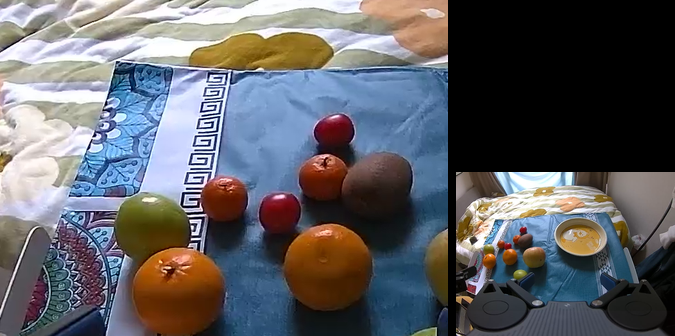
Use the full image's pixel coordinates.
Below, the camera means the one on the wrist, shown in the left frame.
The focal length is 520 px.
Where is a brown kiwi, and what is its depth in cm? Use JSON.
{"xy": [376, 184], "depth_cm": 38.1}
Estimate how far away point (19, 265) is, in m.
0.335
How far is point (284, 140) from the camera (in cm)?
46.7
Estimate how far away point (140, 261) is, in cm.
35.5
